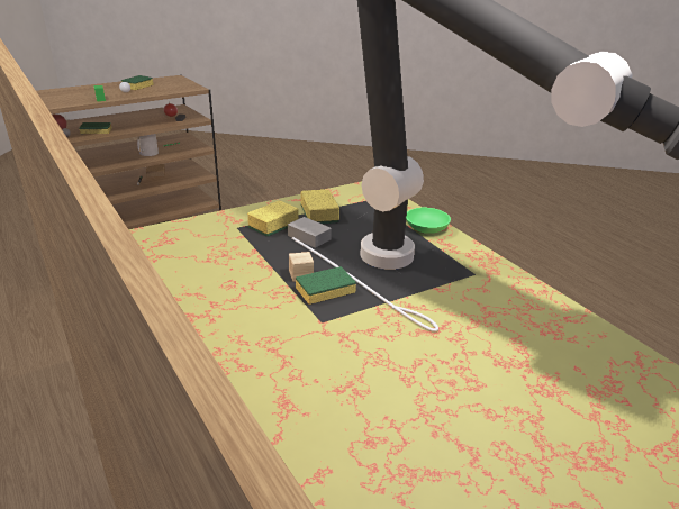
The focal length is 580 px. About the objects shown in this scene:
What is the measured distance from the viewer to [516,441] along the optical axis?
0.81 m

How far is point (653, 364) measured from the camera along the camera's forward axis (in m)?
0.96

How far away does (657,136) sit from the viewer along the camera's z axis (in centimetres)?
81.0

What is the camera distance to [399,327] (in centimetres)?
104.0

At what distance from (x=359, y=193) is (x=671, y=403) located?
911 mm

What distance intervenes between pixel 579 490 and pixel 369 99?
749 millimetres

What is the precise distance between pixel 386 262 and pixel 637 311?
1735mm

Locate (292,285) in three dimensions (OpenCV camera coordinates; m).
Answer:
(-0.092, 0.062, 1.150)

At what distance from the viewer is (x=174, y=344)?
0.991 feet

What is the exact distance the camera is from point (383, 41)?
1041 millimetres

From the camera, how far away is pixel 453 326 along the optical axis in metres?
1.05

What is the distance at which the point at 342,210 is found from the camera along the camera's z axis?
57.33 inches

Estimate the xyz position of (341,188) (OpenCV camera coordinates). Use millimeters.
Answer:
(5, -179, 1579)

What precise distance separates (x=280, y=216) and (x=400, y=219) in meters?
0.30

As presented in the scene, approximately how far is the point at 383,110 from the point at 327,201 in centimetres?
36.2

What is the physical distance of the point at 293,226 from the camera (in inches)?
51.57

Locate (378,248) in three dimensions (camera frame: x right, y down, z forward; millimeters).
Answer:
(82, -12, 1219)

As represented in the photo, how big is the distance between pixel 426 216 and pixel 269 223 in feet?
1.26
